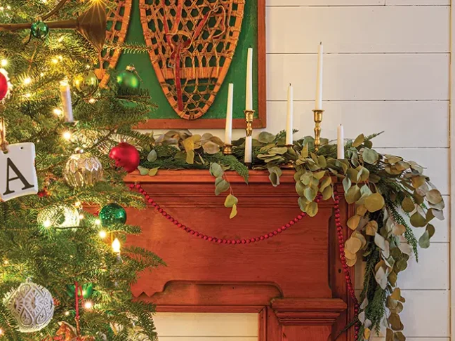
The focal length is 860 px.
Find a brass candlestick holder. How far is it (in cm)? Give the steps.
Location: (248, 134)
Endpoints: (247, 167), (249, 109)
Apparent size = sqrt((249 - 247)^2 + (167 - 109)^2) = 58 px
Actual size: about 18.5 cm
Distance from the camera = focal length * actual size / apparent size = 860 * 18.5 / 58 = 274.3 cm
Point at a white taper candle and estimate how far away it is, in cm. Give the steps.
Location: (319, 79)
Endpoints: (318, 109), (320, 42)
Apparent size = sqrt((320 - 318)^2 + (109 - 42)^2) = 67 px
Actual size: about 21.5 cm
Distance from the camera = focal length * actual size / apparent size = 860 * 21.5 / 67 = 276.0 cm
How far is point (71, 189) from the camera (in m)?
2.156
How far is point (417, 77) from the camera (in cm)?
299.4
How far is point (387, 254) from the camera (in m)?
2.781
